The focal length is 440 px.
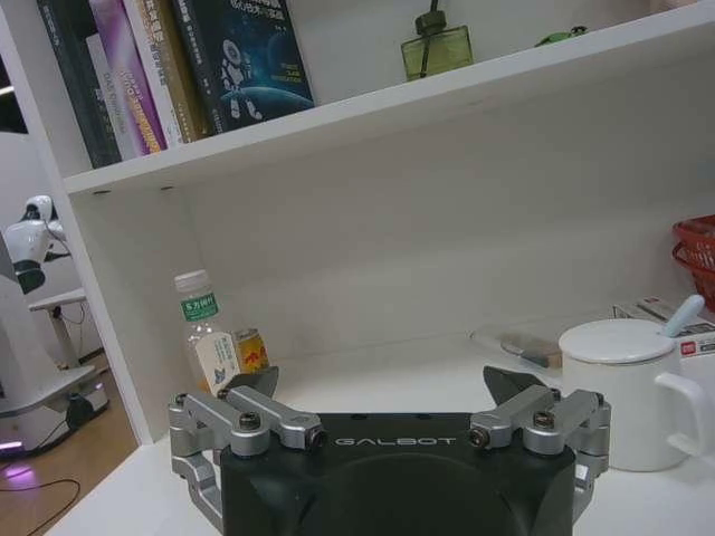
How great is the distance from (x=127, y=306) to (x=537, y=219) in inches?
22.31

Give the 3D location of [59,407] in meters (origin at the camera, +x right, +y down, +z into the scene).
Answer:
(-1.637, 0.719, 2.390)

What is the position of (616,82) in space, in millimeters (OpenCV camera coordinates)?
(339, -256, 576)

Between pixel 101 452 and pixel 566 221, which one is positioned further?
pixel 101 452

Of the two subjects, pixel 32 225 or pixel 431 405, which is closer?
pixel 431 405

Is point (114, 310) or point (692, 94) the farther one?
point (692, 94)

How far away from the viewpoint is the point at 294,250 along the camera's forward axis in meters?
0.706

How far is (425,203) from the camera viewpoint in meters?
0.654

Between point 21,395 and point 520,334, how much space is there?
8.647 feet

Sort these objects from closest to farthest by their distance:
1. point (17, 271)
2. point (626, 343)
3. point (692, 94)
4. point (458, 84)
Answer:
point (626, 343) < point (458, 84) < point (692, 94) < point (17, 271)

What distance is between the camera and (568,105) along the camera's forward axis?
1.944 feet

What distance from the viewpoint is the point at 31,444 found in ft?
7.444

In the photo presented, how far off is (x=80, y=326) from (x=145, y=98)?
388.1cm

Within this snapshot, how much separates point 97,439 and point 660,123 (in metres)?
2.705

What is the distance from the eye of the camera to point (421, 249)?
67.1 centimetres

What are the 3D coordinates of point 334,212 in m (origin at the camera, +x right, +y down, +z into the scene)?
(-0.038, -0.097, 0.681)

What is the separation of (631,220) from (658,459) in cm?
39.3

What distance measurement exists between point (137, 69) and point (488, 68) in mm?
399

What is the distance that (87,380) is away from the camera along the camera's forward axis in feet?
8.605

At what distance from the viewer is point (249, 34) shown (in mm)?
548

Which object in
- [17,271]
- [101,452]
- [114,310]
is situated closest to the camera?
[114,310]

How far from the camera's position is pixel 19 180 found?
11.820ft

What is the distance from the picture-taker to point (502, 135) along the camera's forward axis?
0.615 metres
